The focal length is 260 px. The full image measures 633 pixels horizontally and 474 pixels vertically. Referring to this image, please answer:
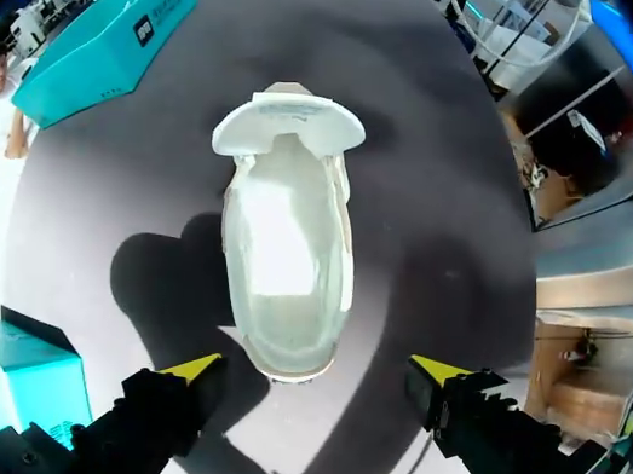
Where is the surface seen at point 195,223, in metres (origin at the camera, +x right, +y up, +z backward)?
(-0.130, 0.017, -0.254)

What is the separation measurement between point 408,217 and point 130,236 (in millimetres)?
325

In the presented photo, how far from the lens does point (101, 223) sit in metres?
0.24

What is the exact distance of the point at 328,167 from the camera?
0.605 ft

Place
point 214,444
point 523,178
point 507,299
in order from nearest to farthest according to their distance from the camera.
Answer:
point 214,444 < point 507,299 < point 523,178

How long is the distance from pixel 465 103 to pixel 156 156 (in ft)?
1.57

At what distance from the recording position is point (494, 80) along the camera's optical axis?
1.26 meters

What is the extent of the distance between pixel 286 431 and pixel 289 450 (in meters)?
0.03

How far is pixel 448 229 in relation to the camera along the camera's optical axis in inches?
11.03

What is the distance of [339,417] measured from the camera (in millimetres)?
219

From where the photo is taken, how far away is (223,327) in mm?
232

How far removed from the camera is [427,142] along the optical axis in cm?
30.9

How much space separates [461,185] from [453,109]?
0.479 feet

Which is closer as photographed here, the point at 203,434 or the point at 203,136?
the point at 203,434

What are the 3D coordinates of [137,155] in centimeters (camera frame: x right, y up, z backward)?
(-23.6, 11.5, -26.8)

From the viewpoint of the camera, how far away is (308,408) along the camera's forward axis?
0.720 feet

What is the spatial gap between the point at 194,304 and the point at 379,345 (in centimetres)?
19.6

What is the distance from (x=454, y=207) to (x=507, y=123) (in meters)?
1.91

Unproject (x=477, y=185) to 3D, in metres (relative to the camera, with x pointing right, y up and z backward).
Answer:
(0.223, 0.077, -0.302)

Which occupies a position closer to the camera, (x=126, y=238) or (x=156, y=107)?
(x=126, y=238)

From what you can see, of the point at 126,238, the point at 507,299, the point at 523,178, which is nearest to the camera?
the point at 126,238

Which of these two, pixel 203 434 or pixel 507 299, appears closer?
pixel 203 434

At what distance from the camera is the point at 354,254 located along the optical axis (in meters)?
0.26
